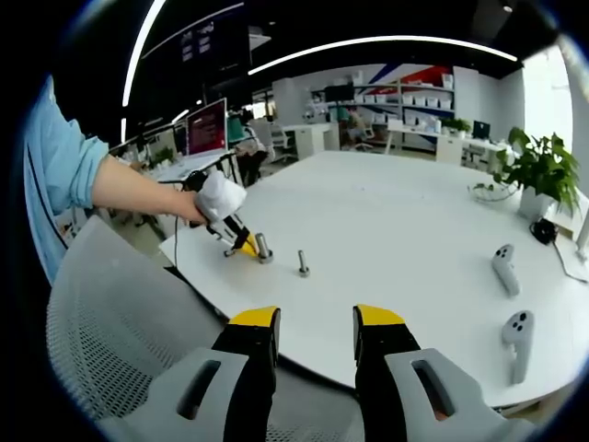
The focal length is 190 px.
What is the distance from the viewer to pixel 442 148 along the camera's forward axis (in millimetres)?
2152

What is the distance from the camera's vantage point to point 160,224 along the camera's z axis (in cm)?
159.9

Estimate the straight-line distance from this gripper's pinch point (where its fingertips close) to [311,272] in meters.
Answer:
0.245

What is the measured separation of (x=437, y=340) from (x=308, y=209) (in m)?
0.481

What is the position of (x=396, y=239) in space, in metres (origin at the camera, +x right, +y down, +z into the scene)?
(0.203, 0.044, 0.415)

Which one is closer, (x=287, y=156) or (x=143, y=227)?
(x=143, y=227)

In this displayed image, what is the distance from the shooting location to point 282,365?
0.218 metres

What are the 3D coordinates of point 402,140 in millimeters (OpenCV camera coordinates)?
(2586, -2205, 4560)

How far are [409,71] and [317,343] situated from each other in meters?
6.073

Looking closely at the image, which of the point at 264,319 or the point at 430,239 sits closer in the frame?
the point at 264,319

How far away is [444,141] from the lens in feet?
6.871

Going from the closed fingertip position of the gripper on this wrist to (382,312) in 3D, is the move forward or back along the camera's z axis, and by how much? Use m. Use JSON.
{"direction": "back", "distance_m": 0.035}

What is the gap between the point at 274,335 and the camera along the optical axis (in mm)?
83

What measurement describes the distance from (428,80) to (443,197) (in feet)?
17.642

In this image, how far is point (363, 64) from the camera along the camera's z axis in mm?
4154

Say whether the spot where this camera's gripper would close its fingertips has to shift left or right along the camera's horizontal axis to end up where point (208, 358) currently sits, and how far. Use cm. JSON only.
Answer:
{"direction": "left", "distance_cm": 4.9}

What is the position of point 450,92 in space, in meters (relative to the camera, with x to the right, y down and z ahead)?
(3.650, -3.295, 3.135)

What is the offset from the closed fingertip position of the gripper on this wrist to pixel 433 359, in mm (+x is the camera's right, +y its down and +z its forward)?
(36, -3, -80)

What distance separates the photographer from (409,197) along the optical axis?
584mm

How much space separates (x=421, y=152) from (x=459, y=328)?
533.9 cm

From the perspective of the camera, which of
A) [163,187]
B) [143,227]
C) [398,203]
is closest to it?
[163,187]

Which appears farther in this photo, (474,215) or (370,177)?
(370,177)

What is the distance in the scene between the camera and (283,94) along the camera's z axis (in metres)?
5.468

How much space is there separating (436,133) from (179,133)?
6586mm

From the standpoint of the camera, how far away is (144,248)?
5.852ft

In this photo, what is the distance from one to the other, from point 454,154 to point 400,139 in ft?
9.098

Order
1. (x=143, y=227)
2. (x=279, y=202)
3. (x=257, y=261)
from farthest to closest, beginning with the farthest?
(x=143, y=227)
(x=279, y=202)
(x=257, y=261)
